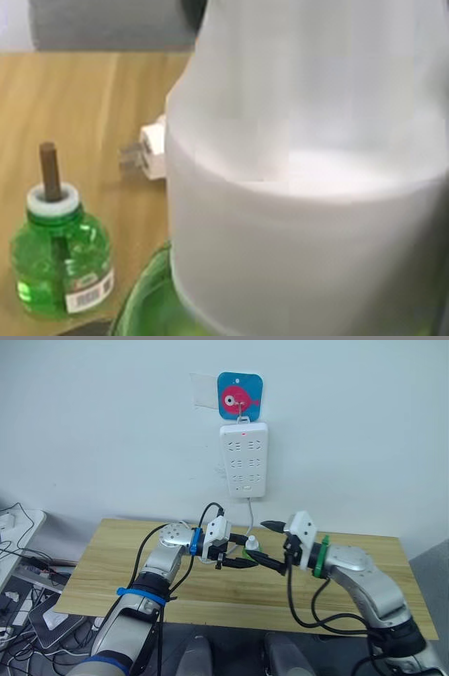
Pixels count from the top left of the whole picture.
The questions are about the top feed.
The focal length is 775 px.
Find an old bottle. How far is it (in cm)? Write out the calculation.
Location: (63, 250)
Endpoints: (17, 235), (98, 222)
Apparent span = sqrt((98 - 17)**2 + (235 - 222)**2) = 82 px
Physical span ~ 3.5 cm
Depth = focal length * physical span / apparent span = 775 * 3.5 / 82 = 33.1 cm
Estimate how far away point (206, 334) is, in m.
0.069
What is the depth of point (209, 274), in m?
0.063
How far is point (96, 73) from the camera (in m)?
0.544
